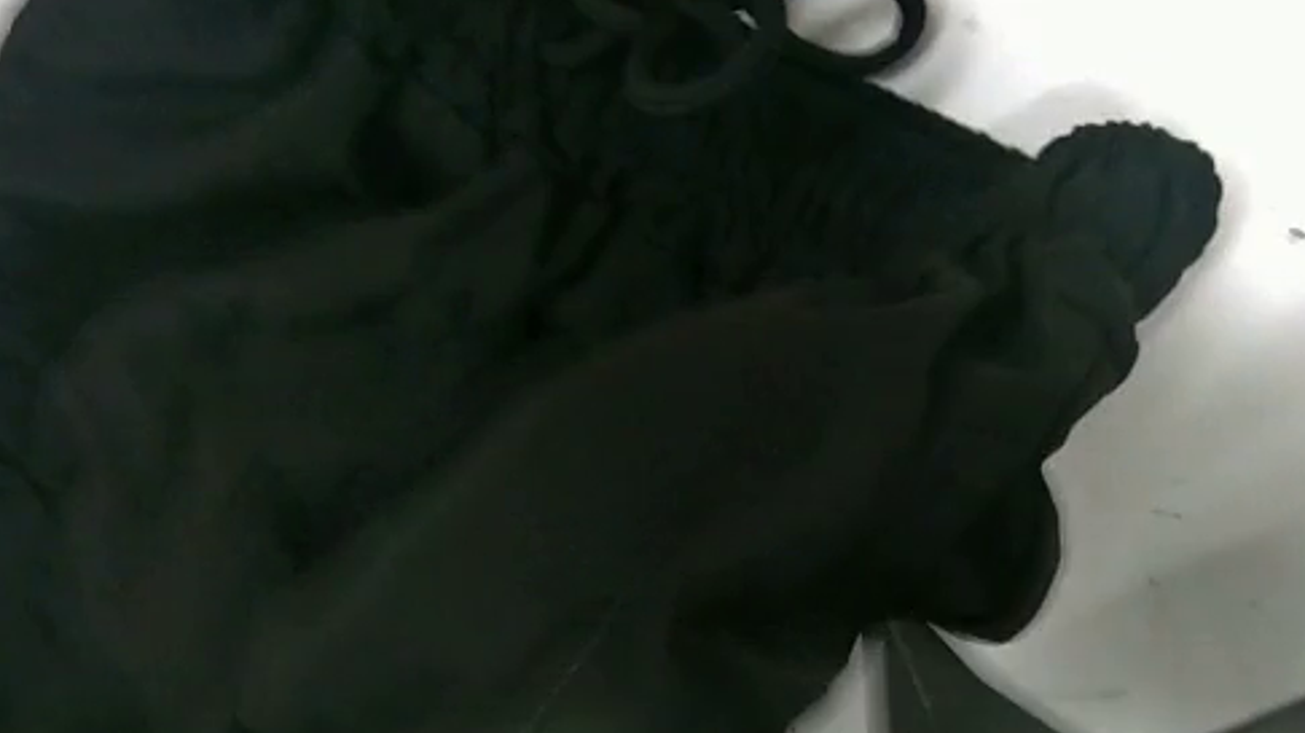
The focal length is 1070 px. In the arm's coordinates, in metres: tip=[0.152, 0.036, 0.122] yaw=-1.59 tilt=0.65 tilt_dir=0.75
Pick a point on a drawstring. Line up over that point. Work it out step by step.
Drawstring: at (734, 6)
Spot straight below the gripper: (863, 507)
Gap right in the picture ≈ -0.050 m
Gap up in the picture ≈ 0.077 m
Picture right, in the arm's axes = (cos(yaw), sin(yaw)) = (cos(-1.59), sin(-1.59)) = (-0.019, -1.000)
Picture up, in the arm's axes = (-sin(yaw), cos(yaw)) = (1.000, -0.019)
Move = gap right × picture right + gap up × picture up = -0.050 × (-0.019, -1.000) + 0.077 × (1.000, -0.019) = (0.078, 0.049) m
Target = tip + move = (0.152, 0.036) + (0.078, 0.049) = (0.230, 0.085) m
Length of the move = √(0.078² + 0.049²) = 0.092 m
Lined up to begin with (within 0.02 m)? 0.092 ≥ 0.02, so no
